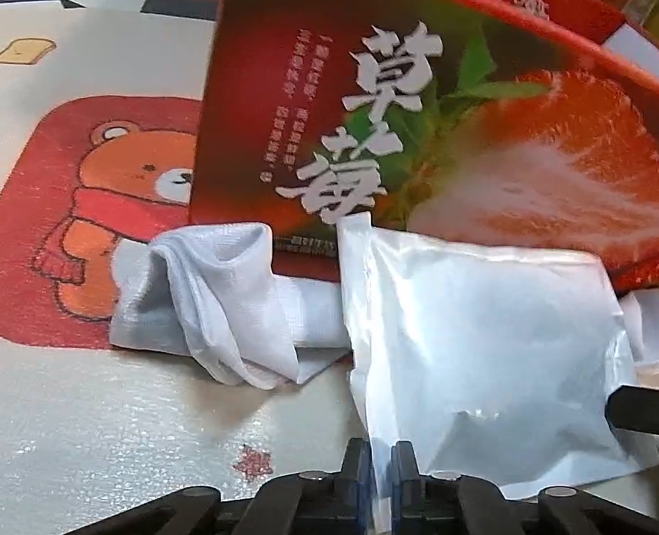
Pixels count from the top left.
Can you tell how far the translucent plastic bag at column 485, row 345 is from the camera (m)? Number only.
0.184
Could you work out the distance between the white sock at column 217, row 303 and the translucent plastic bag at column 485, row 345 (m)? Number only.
0.096
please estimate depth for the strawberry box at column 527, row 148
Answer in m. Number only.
0.187
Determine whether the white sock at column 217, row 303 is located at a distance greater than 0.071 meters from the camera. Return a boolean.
true
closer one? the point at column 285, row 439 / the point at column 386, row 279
point at column 285, row 439
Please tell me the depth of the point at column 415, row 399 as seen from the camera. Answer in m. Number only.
0.167
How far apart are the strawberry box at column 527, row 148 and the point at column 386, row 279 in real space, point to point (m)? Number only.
0.074
